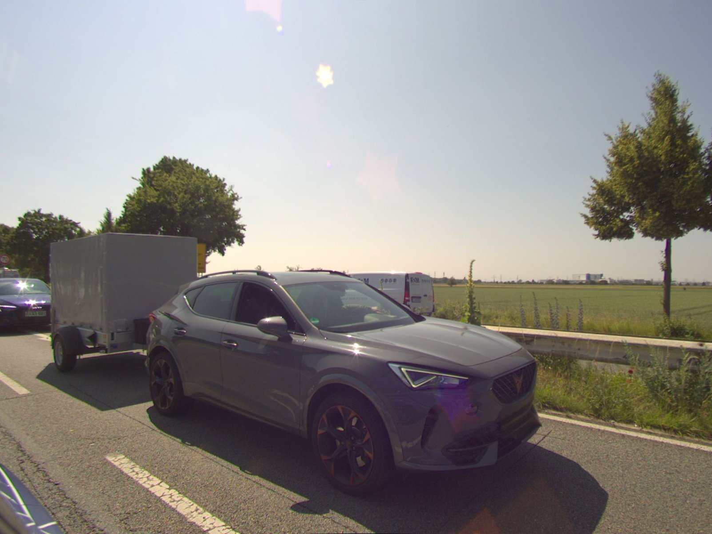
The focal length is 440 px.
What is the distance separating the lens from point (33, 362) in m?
8.07

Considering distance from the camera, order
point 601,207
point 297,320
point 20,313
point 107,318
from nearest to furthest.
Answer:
point 297,320
point 107,318
point 20,313
point 601,207

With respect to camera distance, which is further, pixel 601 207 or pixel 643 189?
pixel 601 207

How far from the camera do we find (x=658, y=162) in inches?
630

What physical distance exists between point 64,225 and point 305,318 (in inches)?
3141

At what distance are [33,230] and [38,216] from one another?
2.34 meters

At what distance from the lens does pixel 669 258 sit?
17.0 m

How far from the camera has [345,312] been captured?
16.4 feet

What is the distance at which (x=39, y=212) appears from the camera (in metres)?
68.9

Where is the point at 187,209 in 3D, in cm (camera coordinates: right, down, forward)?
(-1328, -441, 3520)

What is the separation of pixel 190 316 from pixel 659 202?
17.5 meters

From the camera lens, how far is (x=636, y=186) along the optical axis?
16530 millimetres

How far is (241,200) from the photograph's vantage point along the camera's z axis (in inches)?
1553

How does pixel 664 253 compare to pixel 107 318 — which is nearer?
pixel 107 318

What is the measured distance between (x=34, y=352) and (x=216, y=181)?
3551 centimetres

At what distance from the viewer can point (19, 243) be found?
67.2 meters

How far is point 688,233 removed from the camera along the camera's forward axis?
1582cm

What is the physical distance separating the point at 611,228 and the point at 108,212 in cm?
5814

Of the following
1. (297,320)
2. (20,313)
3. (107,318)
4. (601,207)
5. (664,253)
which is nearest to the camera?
(297,320)

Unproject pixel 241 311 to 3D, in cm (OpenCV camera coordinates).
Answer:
(-107, 40, 415)

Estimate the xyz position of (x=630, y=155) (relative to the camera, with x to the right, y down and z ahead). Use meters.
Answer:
(10.10, -3.96, 16.18)

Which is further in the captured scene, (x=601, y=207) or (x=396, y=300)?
(x=601, y=207)

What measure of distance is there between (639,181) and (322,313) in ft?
54.8
